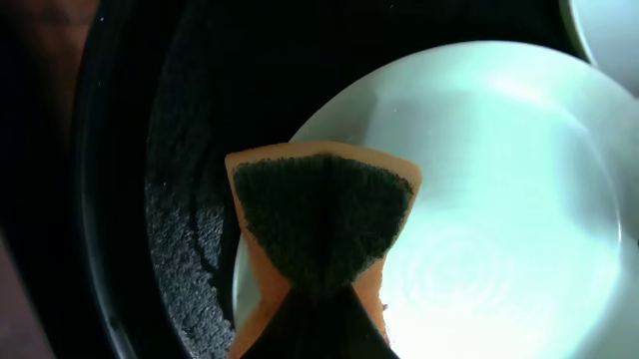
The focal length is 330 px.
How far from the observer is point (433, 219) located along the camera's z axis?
13.4 cm

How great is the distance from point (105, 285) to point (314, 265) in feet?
0.268

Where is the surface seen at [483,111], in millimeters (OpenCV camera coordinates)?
(64, -28, 129)

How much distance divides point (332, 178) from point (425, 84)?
6.0 centimetres

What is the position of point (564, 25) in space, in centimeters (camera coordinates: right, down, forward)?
(9.7, -6.2, 12.9)

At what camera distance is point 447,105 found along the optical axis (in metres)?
0.127

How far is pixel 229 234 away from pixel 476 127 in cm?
10.9

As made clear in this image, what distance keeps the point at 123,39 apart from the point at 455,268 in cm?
15.3

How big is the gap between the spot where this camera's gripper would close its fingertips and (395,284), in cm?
5.2

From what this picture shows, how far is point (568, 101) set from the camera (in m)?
0.129

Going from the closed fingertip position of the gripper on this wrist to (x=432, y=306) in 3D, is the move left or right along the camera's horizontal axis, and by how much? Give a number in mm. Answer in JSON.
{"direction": "right", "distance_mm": 49}

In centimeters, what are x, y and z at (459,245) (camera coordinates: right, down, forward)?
(5.8, 2.8, 13.7)

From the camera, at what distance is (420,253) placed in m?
0.136

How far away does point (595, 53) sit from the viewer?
128 millimetres

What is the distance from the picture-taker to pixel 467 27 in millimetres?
128

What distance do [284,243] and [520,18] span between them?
130 millimetres

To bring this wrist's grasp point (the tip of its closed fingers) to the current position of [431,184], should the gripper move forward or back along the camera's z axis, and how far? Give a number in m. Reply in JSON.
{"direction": "forward", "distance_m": 0.037}

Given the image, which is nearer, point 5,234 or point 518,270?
point 5,234

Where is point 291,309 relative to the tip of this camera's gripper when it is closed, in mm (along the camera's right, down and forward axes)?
(-6, -5, -24)

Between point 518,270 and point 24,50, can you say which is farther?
point 518,270

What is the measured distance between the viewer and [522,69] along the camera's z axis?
0.123 metres

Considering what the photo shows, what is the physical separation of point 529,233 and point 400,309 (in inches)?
2.56

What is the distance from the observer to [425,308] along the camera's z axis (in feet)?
0.459

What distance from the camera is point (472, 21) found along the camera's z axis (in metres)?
0.128
